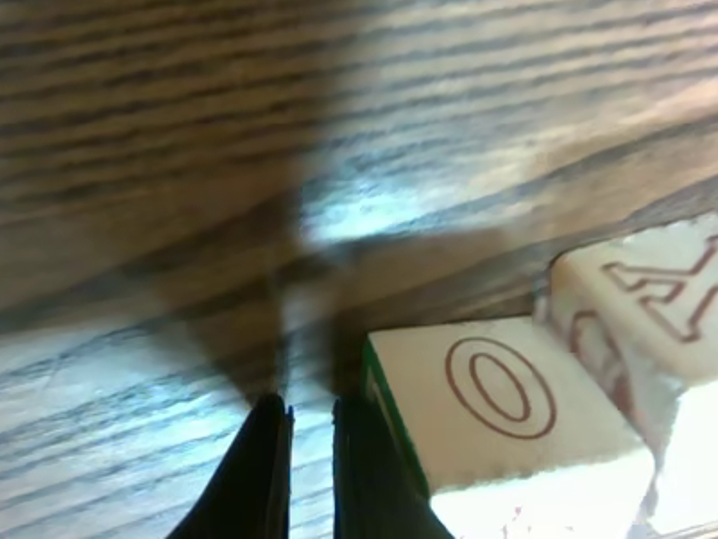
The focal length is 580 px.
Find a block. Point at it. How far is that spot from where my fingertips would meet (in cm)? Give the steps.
Where the fingertips would meet: at (298, 424), depth ≈ 9.5 cm
Block: at (527, 455), depth ≈ 7.4 cm
Forward = object depth - fingertip depth = 7.4 - 9.5 = -2.1 cm
Right of the fingertips ≈ 2.9 cm
Down from the fingertips ≈ -0.3 cm
Distance = sqrt(forward^2 + right^2 + down^2) = sqrt((-2.1)^2 + 2.9^2 + (-0.3)^2) = 3.6 cm
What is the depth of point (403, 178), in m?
0.08
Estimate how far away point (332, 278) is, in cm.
8.8
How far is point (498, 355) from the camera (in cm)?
8.9
